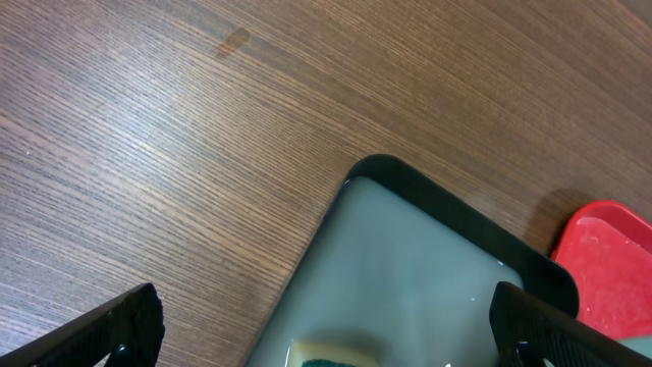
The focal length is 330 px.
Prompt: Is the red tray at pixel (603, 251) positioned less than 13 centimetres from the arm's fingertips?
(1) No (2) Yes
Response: 1

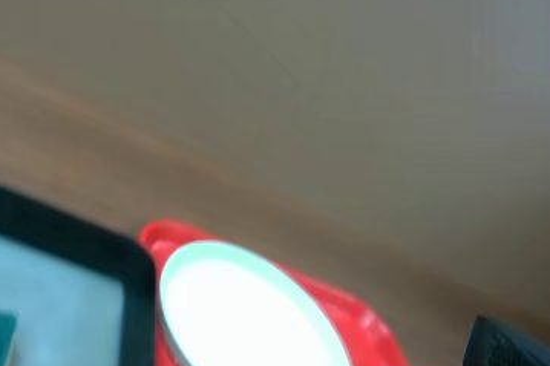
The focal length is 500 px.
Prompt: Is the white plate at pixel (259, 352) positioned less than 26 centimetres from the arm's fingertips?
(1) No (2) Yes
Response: 1

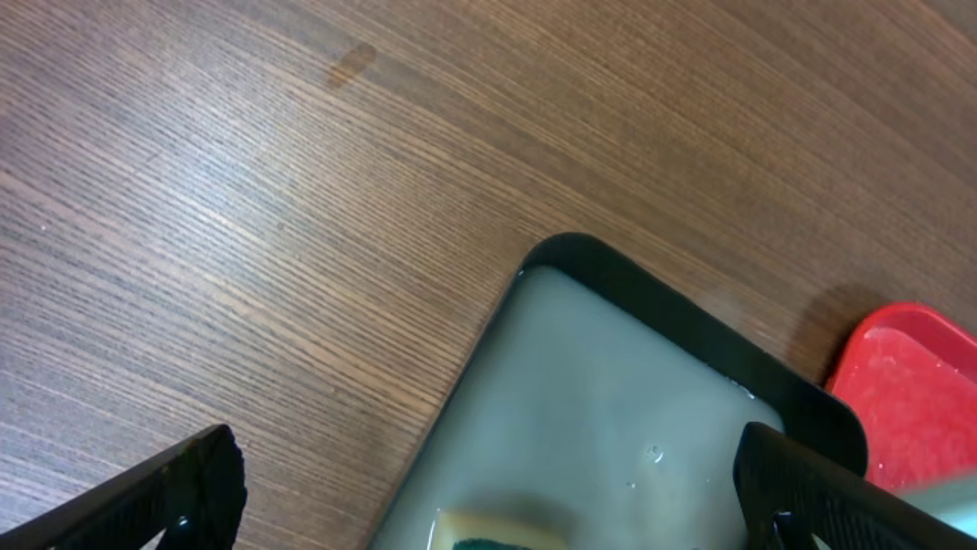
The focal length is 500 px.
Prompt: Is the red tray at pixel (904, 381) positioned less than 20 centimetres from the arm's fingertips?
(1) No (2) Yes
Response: 1

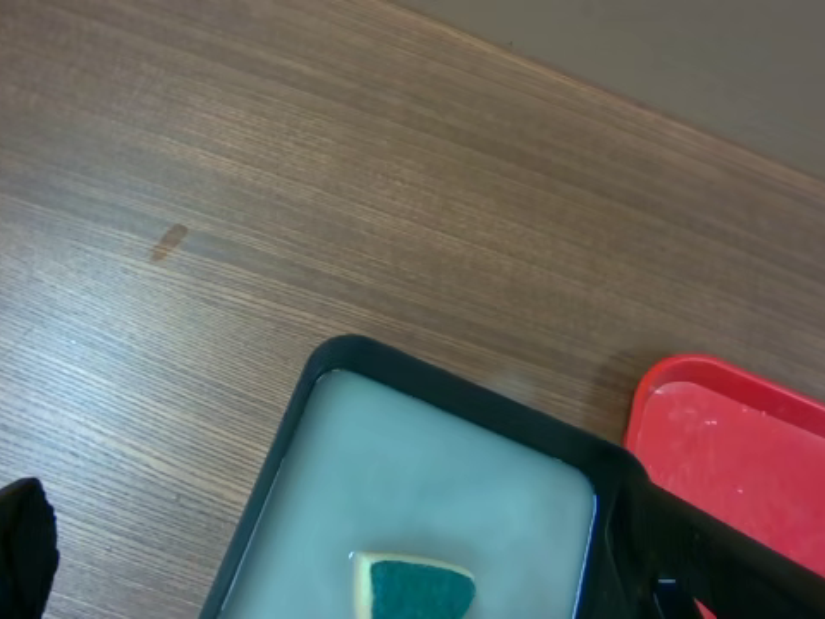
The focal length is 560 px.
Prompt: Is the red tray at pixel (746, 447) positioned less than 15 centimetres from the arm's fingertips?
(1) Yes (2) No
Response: 2

